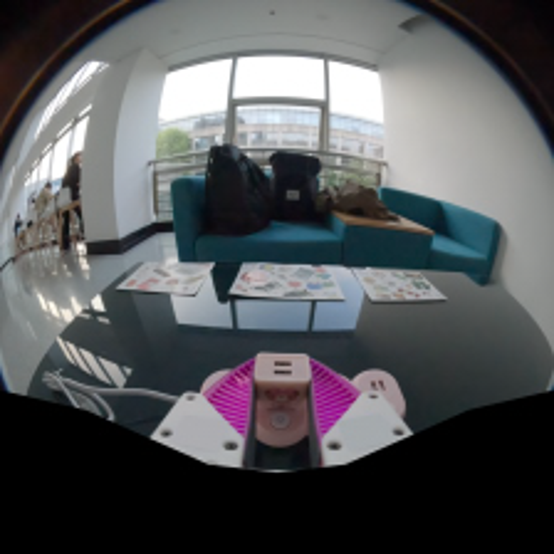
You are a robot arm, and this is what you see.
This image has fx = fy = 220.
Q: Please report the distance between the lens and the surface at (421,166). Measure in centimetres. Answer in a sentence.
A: In this image, the depth of the surface at (421,166) is roughly 158.8 cm.
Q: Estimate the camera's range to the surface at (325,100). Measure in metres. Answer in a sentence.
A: In camera coordinates, the surface at (325,100) has a depth of 2.173 m.
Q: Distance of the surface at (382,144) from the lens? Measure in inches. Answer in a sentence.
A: In camera coordinates, the surface at (382,144) has a depth of 93.1 in.
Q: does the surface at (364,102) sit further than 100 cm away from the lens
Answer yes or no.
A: Yes.
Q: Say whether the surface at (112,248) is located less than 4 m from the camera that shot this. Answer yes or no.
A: Yes.
